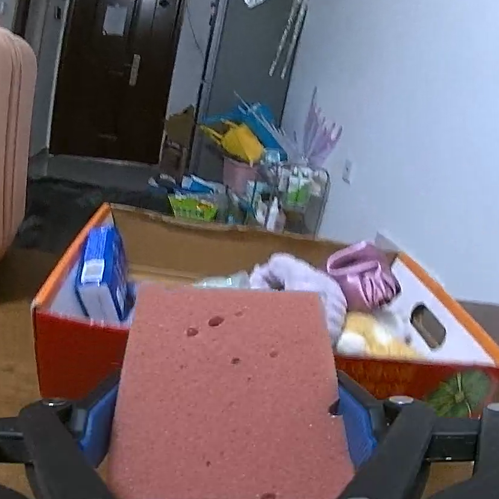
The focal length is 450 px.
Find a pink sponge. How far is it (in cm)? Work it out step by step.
Pixel: (226, 393)
Opposite edges: (118, 397), (331, 404)
Span in pixels = √((331 − 118)² + (404 − 397)²) = 213 px
Physical span ≈ 6.3 cm
Distance = focal length × physical span ÷ span in pixels = 450 × 6.3 ÷ 213 = 13.3 cm
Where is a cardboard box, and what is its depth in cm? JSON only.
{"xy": [76, 352], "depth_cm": 24.9}
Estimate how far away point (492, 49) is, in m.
0.916
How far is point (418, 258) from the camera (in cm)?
123.5
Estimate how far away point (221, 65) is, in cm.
264.5
